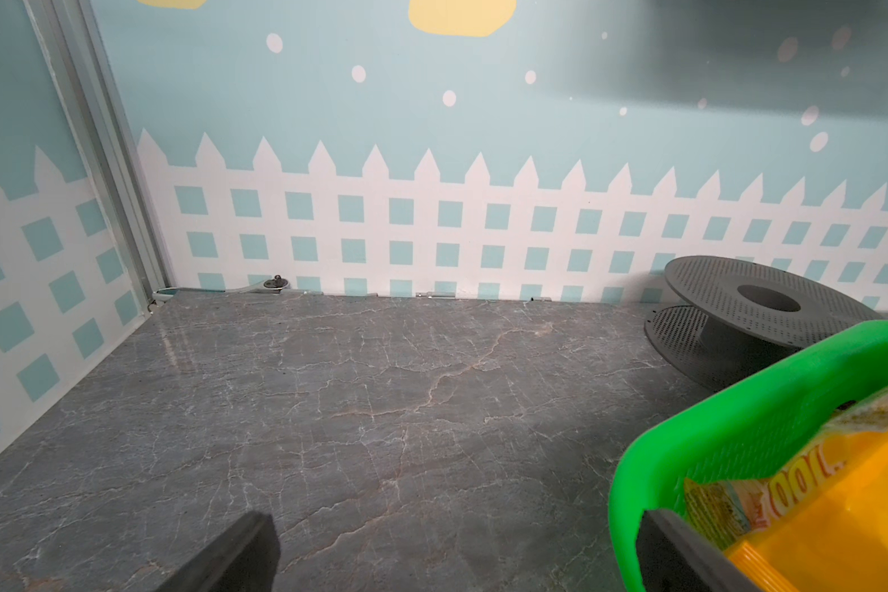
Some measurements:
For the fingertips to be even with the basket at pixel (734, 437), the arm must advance 84 millimetres.
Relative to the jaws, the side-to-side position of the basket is 144 millimetres right.
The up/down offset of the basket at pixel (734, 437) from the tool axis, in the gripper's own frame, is 48 millimetres down.
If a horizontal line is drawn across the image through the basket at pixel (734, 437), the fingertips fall below it.
